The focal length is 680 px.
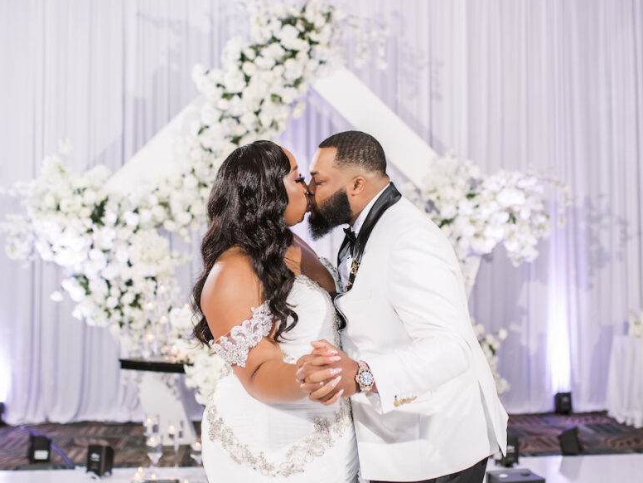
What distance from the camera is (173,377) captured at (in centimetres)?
516

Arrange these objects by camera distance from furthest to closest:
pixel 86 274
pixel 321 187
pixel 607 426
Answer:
pixel 607 426, pixel 86 274, pixel 321 187

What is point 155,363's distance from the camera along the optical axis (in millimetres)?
4420

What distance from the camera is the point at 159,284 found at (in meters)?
4.57

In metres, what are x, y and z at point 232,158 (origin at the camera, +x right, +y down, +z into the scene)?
(-0.26, -0.25, 2.01)

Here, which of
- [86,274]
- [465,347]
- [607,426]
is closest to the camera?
[465,347]

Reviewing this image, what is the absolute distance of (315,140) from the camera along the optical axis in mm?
6862

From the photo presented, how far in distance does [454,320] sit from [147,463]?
12.6 ft

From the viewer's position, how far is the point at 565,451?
5.18 metres

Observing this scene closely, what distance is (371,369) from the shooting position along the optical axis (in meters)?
1.73

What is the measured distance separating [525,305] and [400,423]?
5434mm

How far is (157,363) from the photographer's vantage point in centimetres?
440

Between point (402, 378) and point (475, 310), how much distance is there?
543 centimetres

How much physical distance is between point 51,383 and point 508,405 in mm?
4587

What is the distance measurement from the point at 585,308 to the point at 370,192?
5.64m

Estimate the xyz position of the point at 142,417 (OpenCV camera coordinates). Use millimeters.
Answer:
(-1718, 1686, 6471)

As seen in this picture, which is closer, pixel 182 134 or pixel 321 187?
pixel 321 187

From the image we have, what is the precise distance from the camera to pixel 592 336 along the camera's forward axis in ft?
23.5

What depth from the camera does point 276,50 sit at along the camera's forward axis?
4758 millimetres

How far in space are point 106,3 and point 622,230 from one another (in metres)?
5.85

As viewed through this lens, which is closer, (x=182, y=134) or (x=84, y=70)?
(x=182, y=134)

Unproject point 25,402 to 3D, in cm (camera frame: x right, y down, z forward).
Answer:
(-288, 156, 657)

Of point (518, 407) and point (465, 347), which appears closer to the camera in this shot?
point (465, 347)
